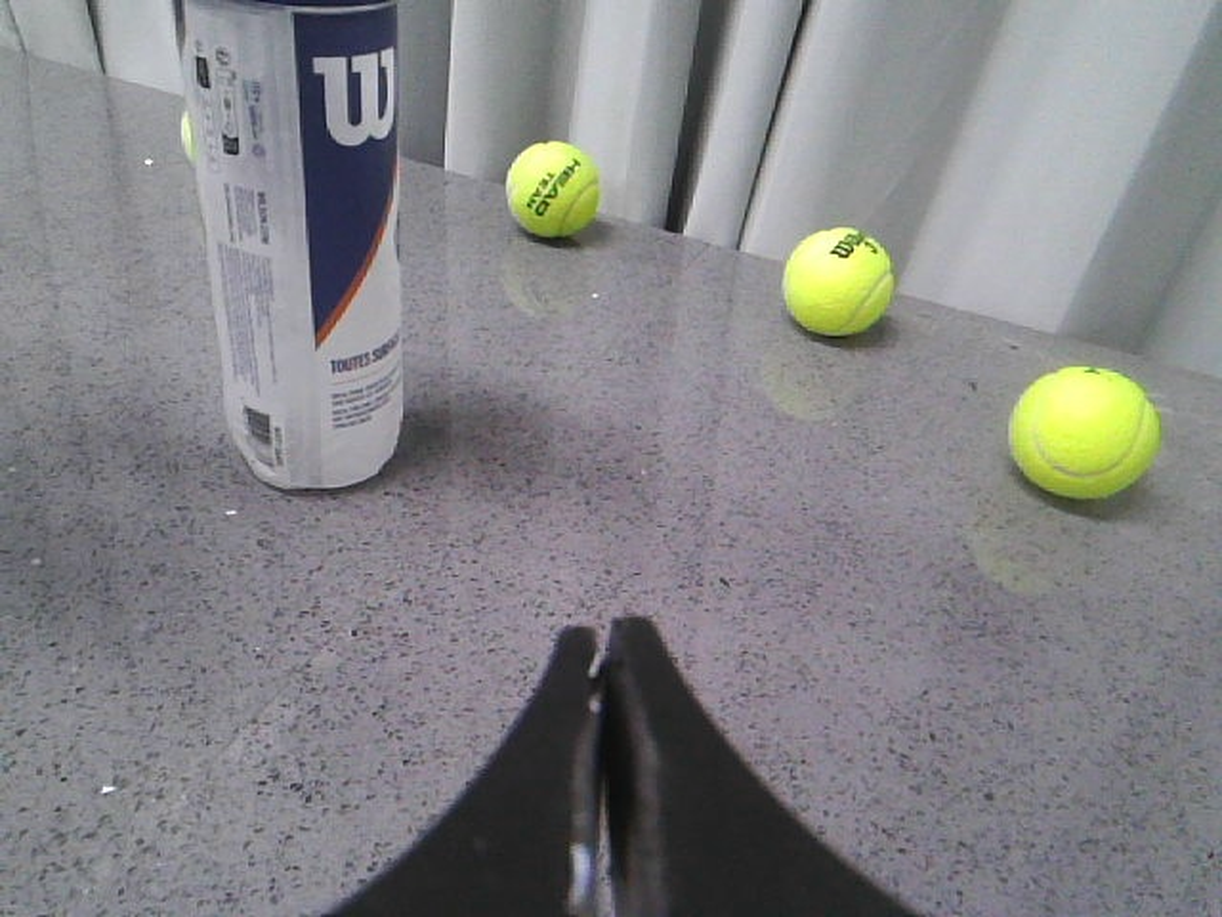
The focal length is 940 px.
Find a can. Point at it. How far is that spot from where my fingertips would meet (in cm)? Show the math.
Where the fingertips would meet: at (629, 694), depth: about 11.7 cm
Can: at (291, 81), depth: about 30.4 cm
Ahead = object depth - fingertip depth = 30.4 - 11.7 = 18.7 cm
Right of the fingertips: about -10.4 cm
Down from the fingertips: about -14.6 cm
Straight-line distance = sqrt(ahead^2 + right^2 + down^2) = sqrt(18.7^2 + (-10.4)^2 + (-14.6)^2) = 25.9 cm
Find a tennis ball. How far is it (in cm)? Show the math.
Location: (1083, 425)
Edges: (1084, 367), (1084, 497)
Size in the image = 497 - 367 = 130 px
Actual size: about 6.3 cm
Distance from the camera = focal length * actual size / size in the image = 940 * 6.3 / 130 = 45.6 cm
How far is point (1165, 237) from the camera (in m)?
0.620
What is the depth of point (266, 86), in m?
0.304
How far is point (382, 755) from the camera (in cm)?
31.0
